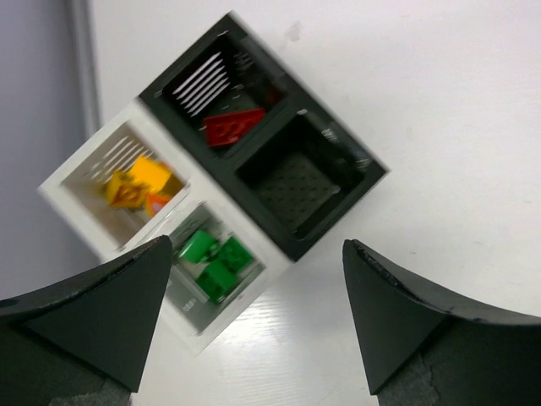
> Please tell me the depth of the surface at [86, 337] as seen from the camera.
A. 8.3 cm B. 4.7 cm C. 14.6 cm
A
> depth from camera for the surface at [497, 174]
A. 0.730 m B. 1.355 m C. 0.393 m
C
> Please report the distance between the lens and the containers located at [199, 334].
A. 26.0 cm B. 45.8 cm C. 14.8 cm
A
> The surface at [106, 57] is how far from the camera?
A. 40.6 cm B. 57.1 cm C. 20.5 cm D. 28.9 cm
A
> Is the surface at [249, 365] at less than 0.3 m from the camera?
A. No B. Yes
A
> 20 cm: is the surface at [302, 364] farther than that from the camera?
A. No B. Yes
B
